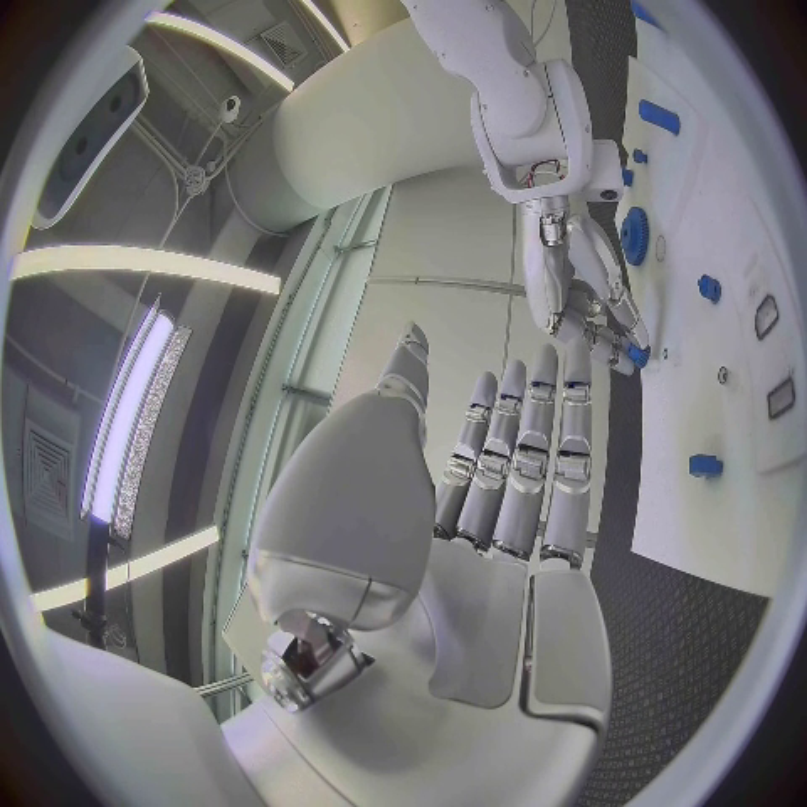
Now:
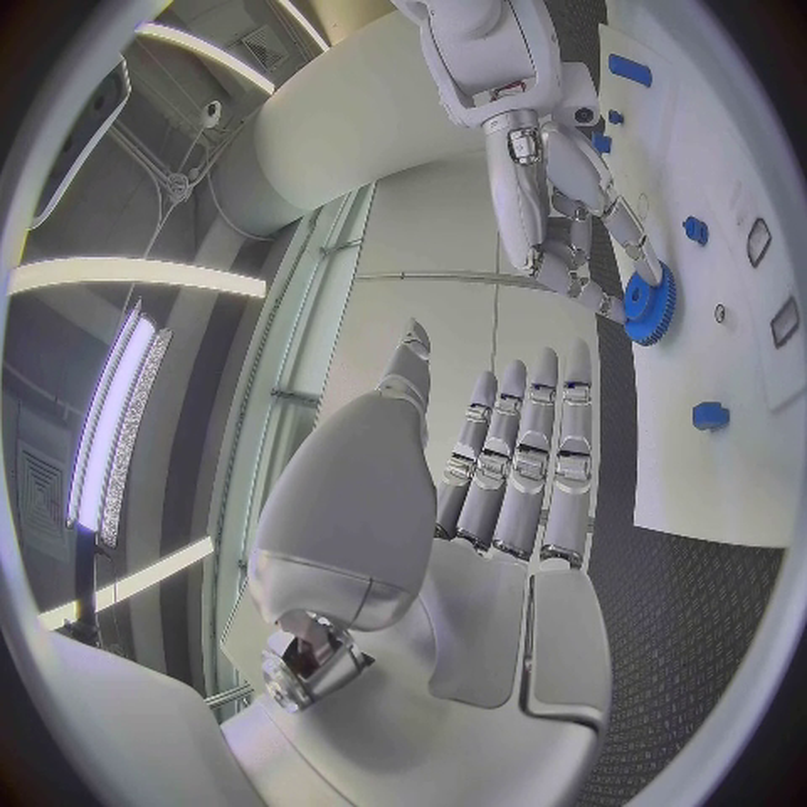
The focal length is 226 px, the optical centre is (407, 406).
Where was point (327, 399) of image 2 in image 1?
[338, 397]
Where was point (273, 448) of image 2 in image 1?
[281, 442]
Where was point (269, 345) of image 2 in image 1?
[282, 341]
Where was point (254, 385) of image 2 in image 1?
[265, 379]
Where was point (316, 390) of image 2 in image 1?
[327, 388]
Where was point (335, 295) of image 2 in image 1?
[348, 294]
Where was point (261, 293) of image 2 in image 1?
[275, 289]
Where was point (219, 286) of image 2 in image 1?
[233, 281]
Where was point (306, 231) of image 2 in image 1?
[321, 229]
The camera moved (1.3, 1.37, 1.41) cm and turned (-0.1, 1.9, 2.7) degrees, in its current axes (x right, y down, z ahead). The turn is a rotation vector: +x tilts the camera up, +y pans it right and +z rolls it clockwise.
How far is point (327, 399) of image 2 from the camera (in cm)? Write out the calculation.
Match in image 1: (338, 397)
Lens distortion: small
Corrected for the turn = (338, 397) rotated by (0.1, -1.9, -2.7) degrees = (329, 400)
Disparity in x = 329 - 327 = 2 px, too small to triangulate
Estimated depth ≈ 115.4 cm
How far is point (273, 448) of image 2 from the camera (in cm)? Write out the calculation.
Match in image 1: (281, 442)
Lens distortion: too large to triangulate
Estimated depth ≈ 167.3 cm
